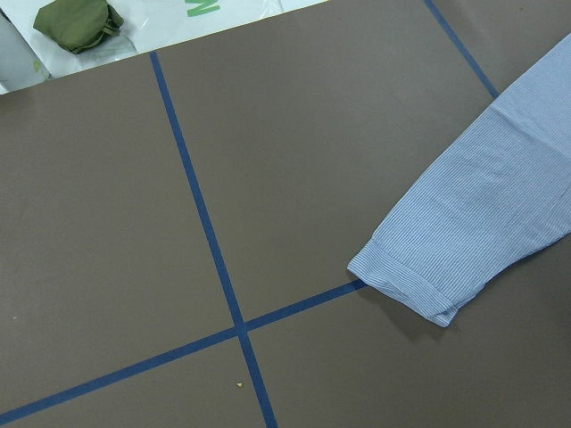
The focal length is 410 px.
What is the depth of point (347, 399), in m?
0.401
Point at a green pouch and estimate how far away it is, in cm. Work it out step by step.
Location: (78, 24)
Endpoints: (33, 26), (119, 26)
Span in pixels = 119 - 33 = 86 px
Actual span ~ 13.9 cm
Depth = focal length * actual span / span in pixels = 410 * 13.9 / 86 = 66.3 cm
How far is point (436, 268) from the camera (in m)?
0.437
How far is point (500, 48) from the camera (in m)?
0.568
